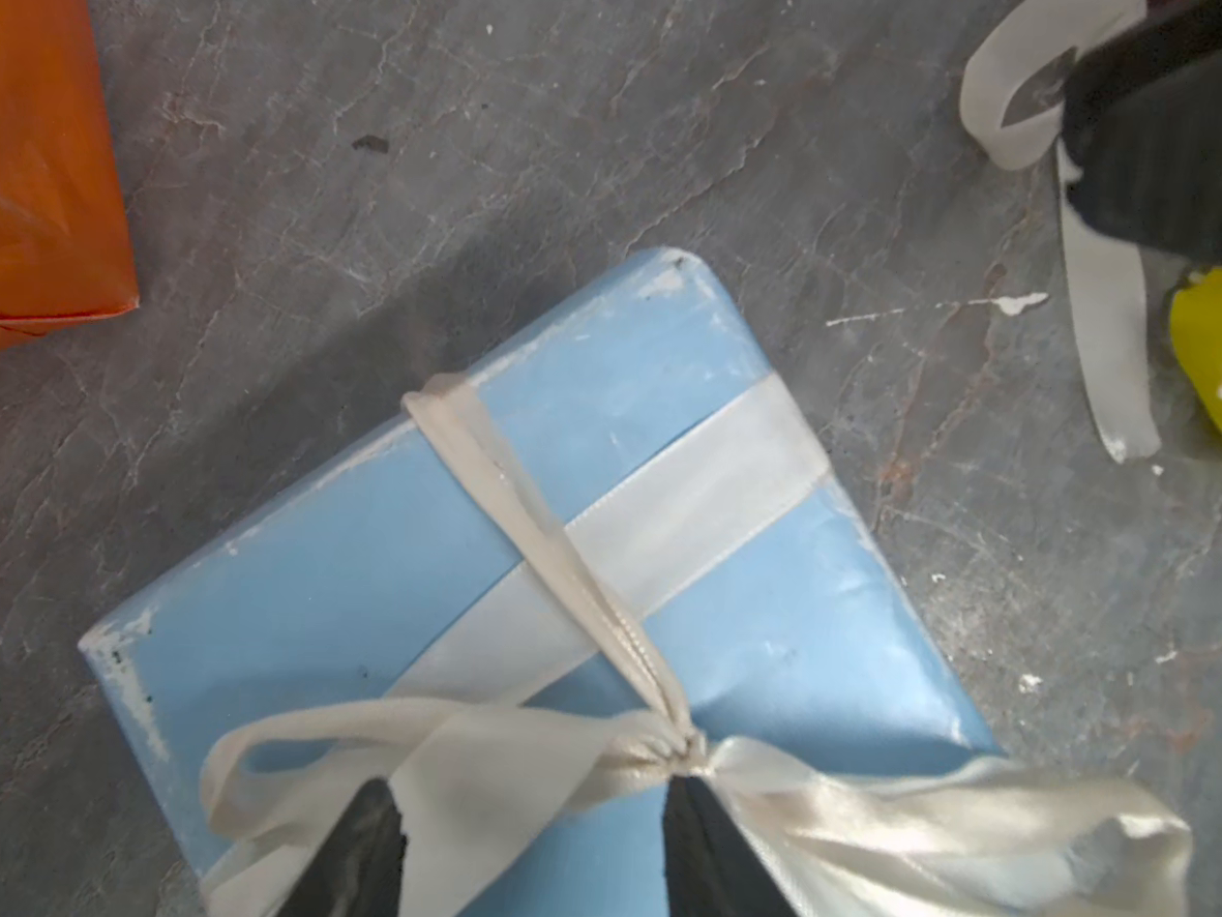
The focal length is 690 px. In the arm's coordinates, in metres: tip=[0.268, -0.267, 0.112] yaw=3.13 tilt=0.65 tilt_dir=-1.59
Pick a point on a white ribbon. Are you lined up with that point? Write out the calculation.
White ribbon: at (905, 864)
Spot straight below the gripper: (529, 777)
Gap right in the image ≈ 0.058 m
Gap up in the image ≈ -0.011 m
Image right, in the arm's axes = (cos(yaw), sin(yaw)) = (cos(3.13), sin(3.13)) = (-1.000, 0.012)
Image up, in the arm's axes = (-sin(yaw), cos(yaw)) = (-0.012, -1.000)
Move = gap right × image right + gap up × image up = 0.058 × (-1.000, 0.012) + (-0.011) × (-0.012, -1.000) = (-0.058, 0.012) m
Goal = tip + move = (0.268, -0.267) + (-0.058, 0.012) = (0.210, -0.255) m
Length of the move = √((-0.058)² + 0.012²) = 0.059 m
Lined up (within 0.02 m)? 0.059 ≥ 0.02, so no
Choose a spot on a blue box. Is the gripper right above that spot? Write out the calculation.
Blue box: at (299, 615)
Spot straight below the gripper: (529, 777)
Gap right in the image ≈ -0.040 m
Gap up in the image ≈ 0.023 m
Image right, in the arm's axes = (cos(yaw), sin(yaw)) = (cos(3.13), sin(3.13)) = (-1.000, 0.012)
Image up, in the arm's axes = (-sin(yaw), cos(yaw)) = (-0.012, -1.000)
Move = gap right × image right + gap up × image up = -0.040 × (-1.000, 0.012) + 0.023 × (-0.012, -1.000) = (0.040, -0.023) m
Goal = tip + move = (0.268, -0.267) + (0.040, -0.023) = (0.308, -0.290) m
Length of the move = √(0.040² + (-0.023)²) = 0.046 m
Lined up (within 0.02 m)? 0.046 ≥ 0.02, so no
